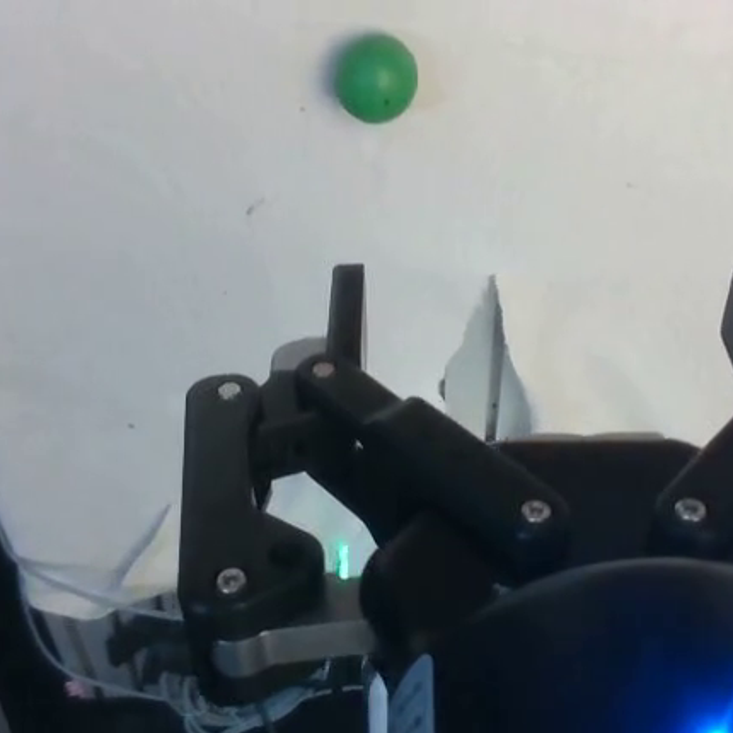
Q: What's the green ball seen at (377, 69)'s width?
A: 4.2 centimetres
